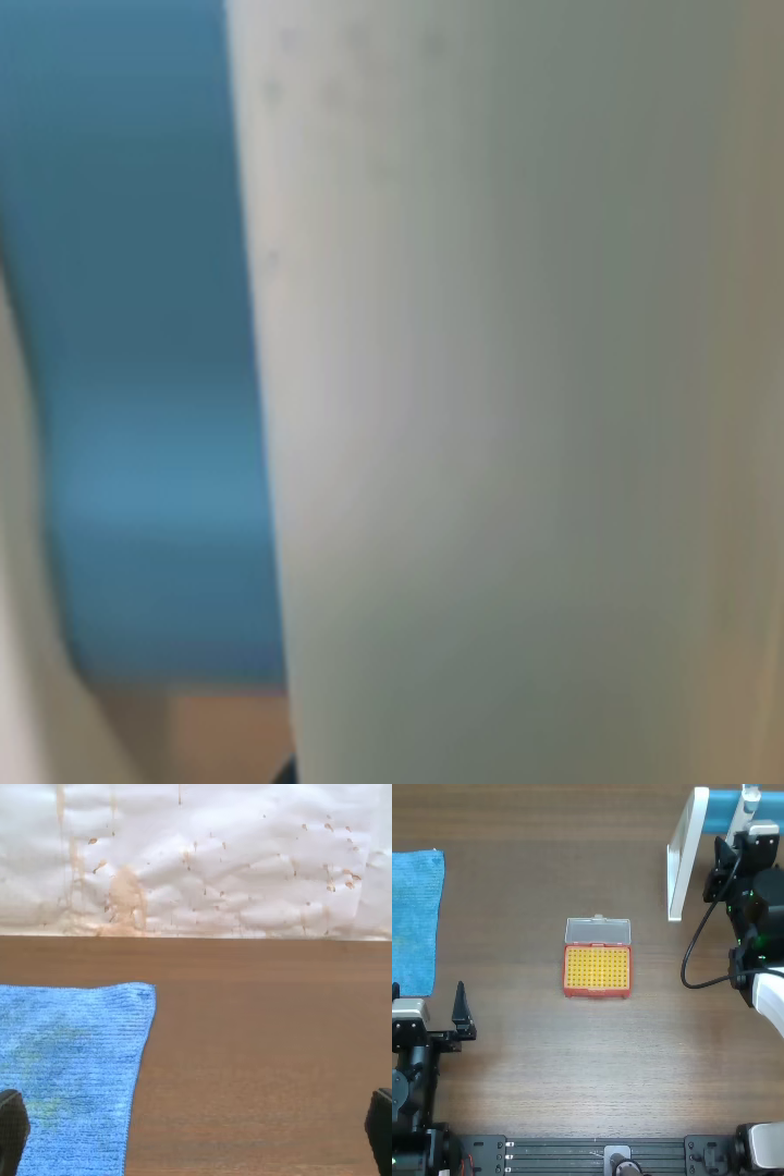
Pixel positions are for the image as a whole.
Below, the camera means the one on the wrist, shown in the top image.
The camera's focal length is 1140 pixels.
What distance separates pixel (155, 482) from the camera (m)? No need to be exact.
That's 0.10 m.
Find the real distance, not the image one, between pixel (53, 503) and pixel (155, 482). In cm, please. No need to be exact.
Somewhere around 1 cm.
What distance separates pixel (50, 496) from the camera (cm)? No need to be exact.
It's 10 cm away.
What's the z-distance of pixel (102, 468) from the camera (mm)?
That's 97 mm.
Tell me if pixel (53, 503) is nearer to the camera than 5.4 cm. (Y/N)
N.
